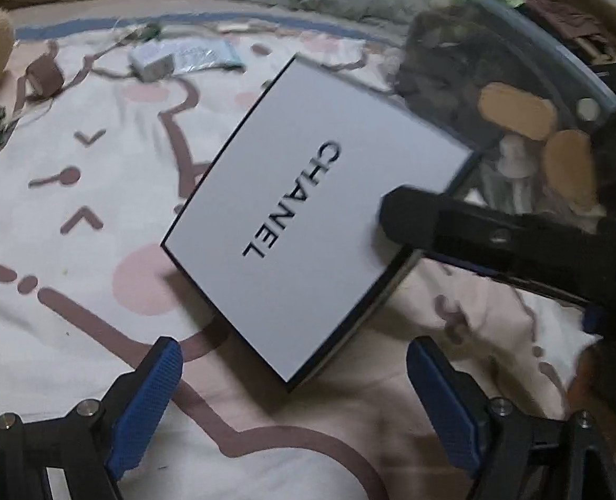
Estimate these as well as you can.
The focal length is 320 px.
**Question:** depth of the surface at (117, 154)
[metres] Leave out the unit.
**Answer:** 0.198

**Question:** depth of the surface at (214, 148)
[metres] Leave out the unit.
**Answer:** 0.221

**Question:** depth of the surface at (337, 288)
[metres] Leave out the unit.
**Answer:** 0.110

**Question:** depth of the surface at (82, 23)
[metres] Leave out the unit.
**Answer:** 0.284

